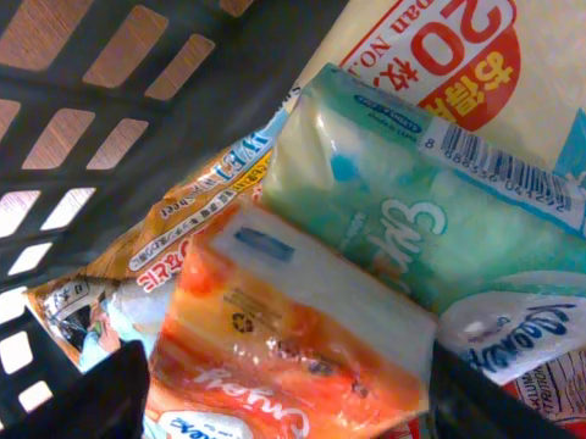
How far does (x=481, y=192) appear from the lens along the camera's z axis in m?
0.076

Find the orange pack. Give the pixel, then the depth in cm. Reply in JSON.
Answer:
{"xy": [294, 318], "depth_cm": 7.4}

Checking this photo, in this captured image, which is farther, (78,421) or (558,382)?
(558,382)

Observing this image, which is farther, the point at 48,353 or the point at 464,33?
the point at 48,353

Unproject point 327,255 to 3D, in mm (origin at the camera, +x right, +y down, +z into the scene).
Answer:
(7, 8, 83)

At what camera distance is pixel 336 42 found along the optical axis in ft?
0.319

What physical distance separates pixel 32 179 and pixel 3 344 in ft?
0.322

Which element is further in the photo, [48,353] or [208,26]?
[48,353]

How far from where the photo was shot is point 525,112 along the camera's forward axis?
0.295ft

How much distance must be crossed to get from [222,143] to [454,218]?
0.089 m

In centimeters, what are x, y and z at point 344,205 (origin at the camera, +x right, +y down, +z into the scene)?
(1.1, -0.3, 8.4)

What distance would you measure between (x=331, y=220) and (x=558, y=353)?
0.177 ft

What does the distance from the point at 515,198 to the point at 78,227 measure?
159 mm

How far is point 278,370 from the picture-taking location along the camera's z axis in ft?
0.247

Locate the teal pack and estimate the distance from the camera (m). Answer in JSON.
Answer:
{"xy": [442, 232], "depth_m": 0.079}

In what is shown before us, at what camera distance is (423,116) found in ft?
0.277

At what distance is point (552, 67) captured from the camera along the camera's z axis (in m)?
0.089

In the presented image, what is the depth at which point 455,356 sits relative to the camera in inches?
3.17

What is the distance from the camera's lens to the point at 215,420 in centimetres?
8.6
